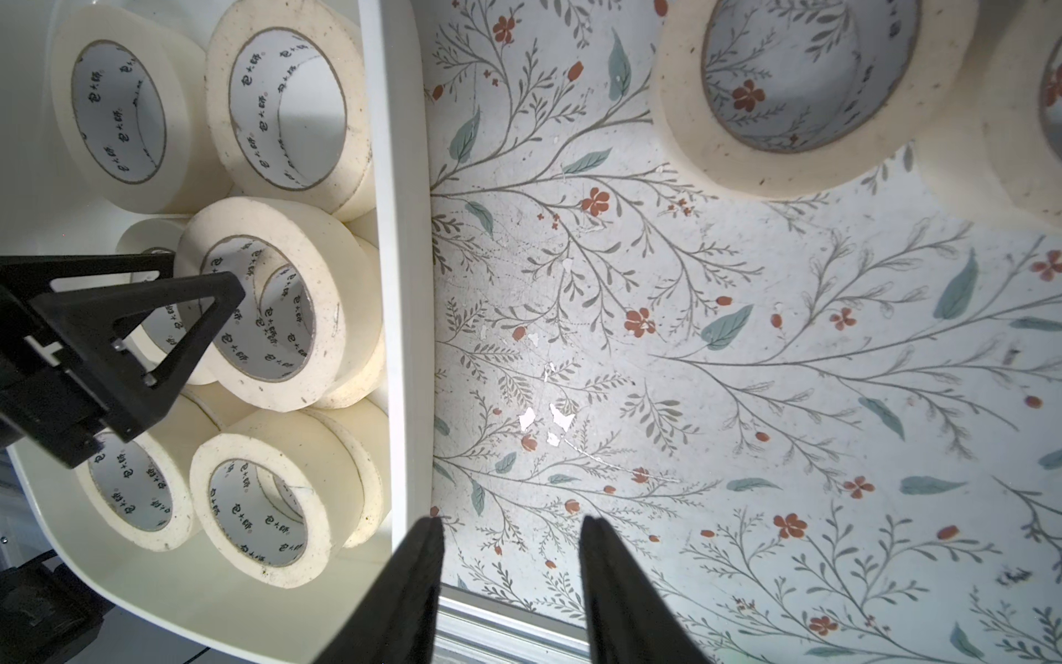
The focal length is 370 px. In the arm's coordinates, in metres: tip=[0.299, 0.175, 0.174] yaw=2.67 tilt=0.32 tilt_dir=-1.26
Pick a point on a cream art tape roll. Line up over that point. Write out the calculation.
Cream art tape roll: at (791, 91)
Going straight down, the gripper lands at: (575, 347)
Error right in the picture ≈ 0.106 m
Error up in the picture ≈ 0.137 m
Picture right, in the arm's axes = (cos(yaw), sin(yaw)) = (cos(2.67), sin(2.67)) = (-0.891, 0.454)
Picture up, in the arm's axes = (-sin(yaw), cos(yaw)) = (-0.454, -0.891)
Move = error right * picture right + error up * picture up = 0.106 * (-0.891, 0.454) + 0.137 * (-0.454, -0.891) = (-0.157, -0.074) m
Target = tip + move = (0.299, 0.175) + (-0.157, -0.074) = (0.142, 0.101) m
Length of the move = sqrt((-0.157)^2 + (-0.074)^2) = 0.174 m
Lined up before moving (within 0.02 m)? 0.174 >= 0.02, so no
